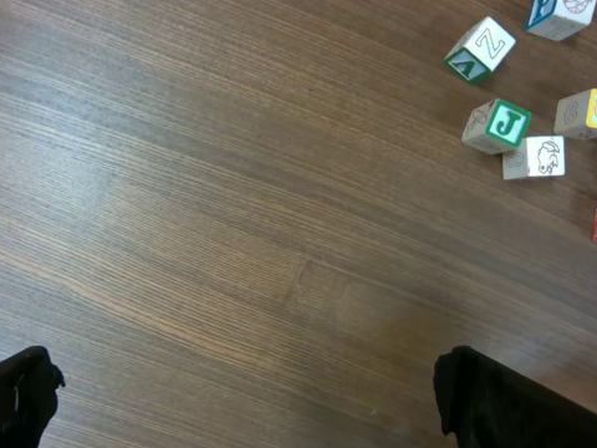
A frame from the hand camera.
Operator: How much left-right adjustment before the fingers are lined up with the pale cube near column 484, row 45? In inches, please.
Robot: right 7.0
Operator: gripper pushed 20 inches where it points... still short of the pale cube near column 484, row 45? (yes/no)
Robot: No
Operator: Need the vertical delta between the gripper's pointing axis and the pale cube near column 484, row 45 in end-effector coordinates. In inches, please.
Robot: up 2.4
